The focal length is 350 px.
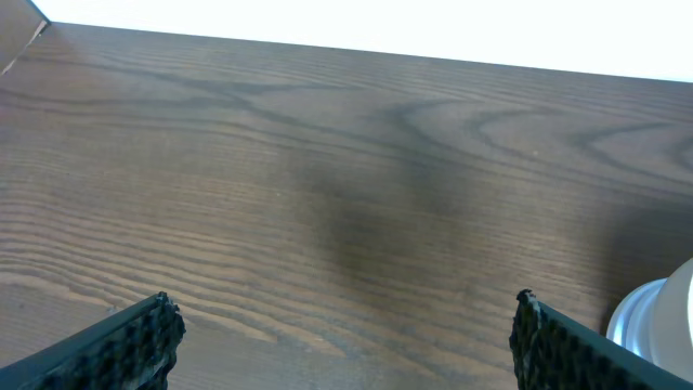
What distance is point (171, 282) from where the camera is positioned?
0.320 meters

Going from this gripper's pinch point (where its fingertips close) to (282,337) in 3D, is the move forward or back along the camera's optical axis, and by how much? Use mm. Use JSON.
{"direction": "forward", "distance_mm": 199}

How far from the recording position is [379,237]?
12.99 inches

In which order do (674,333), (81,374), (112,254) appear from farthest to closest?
(112,254) → (674,333) → (81,374)

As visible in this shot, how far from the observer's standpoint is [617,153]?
0.358 m

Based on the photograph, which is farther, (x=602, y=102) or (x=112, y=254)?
(x=602, y=102)

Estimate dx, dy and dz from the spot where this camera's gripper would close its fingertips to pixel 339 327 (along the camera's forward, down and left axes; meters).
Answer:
(0.200, 0.078, 0.007)

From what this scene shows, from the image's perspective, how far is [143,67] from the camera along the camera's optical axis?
0.450 m

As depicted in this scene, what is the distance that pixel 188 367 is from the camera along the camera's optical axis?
28.7 cm

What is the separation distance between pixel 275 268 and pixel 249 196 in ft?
0.267

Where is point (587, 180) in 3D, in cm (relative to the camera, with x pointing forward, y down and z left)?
(34.7, -1.5, -23.7)

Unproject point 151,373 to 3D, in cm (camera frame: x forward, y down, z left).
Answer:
(8.5, 4.3, 4.8)

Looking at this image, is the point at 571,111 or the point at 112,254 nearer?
the point at 112,254

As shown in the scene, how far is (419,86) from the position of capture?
16.22 inches

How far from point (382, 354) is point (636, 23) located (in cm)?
40.7

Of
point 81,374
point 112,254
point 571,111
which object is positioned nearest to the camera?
point 81,374

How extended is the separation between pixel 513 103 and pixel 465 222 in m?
0.162

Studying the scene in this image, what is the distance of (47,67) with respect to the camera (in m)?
0.459

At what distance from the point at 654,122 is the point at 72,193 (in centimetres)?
62.6

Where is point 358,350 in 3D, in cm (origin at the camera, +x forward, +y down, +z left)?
(28.7, 12.7, -0.8)

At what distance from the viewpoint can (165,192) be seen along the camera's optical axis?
1.194 ft

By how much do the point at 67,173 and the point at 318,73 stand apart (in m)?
0.303

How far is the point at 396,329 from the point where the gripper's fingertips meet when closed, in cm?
21.6

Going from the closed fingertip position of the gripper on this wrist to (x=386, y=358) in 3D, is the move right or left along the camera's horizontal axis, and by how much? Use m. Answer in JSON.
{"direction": "right", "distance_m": 0.031}

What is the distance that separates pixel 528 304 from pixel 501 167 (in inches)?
11.56

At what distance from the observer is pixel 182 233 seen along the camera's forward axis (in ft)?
1.121

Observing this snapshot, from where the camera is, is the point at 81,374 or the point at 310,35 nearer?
the point at 81,374
